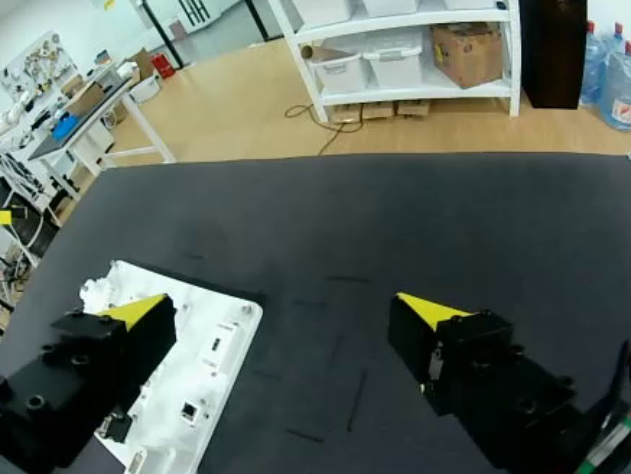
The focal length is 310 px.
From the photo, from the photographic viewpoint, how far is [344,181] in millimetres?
380

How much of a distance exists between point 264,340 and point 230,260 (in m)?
0.118

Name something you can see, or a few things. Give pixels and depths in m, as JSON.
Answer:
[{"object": "board", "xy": [211, 347], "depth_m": 0.277}]

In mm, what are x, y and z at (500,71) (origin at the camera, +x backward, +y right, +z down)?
(-1122, 920, -756)

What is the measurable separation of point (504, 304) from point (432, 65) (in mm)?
1532

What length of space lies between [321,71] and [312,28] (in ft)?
0.835

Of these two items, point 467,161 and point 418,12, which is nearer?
point 467,161

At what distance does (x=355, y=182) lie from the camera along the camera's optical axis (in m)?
0.371

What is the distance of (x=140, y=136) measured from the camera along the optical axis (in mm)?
2344

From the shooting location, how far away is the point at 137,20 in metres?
2.448

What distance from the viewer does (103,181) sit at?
660 millimetres

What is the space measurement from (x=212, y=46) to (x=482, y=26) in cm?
298.1

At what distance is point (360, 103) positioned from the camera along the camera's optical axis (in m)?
1.593

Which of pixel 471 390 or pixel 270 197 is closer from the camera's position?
pixel 471 390

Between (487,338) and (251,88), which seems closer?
(487,338)

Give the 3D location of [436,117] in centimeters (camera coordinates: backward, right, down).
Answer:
(-137.8, 62.5, -58.2)

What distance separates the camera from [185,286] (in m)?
0.361

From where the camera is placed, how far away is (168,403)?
10.67 inches
